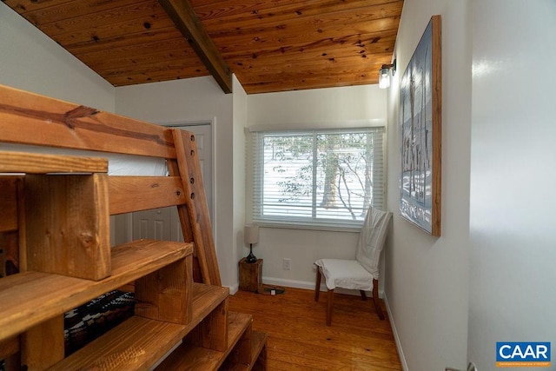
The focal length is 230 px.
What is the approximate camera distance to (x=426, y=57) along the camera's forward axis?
110 cm

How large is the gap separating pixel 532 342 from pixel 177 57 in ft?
9.98

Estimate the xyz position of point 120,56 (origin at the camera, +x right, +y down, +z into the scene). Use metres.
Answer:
(-1.71, -1.40, 2.53)

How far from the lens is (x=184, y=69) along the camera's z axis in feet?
8.66

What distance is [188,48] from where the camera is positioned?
7.72 ft

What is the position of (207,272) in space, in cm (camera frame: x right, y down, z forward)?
(-29, 36, 96)

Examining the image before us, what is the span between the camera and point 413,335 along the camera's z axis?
1.39 metres

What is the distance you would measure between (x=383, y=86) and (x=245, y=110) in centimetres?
158

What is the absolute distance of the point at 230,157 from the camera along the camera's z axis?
8.61ft

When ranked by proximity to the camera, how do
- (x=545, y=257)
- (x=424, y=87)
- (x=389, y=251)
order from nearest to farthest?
(x=545, y=257), (x=424, y=87), (x=389, y=251)

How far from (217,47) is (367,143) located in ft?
6.08

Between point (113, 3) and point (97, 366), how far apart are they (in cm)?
264

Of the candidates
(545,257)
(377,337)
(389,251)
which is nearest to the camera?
(545,257)

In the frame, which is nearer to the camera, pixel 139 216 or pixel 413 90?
pixel 413 90

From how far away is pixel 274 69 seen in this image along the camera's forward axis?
2.51 m

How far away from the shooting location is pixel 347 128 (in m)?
2.58

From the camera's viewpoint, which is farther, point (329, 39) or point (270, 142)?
point (270, 142)

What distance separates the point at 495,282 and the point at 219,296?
0.78 meters

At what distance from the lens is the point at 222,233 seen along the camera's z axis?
266 cm

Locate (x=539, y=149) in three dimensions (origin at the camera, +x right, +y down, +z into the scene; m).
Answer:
(0.43, -0.06, 0.39)

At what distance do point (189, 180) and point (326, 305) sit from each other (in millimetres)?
2139

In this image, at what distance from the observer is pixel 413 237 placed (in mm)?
1440

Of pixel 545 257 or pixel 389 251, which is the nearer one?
pixel 545 257
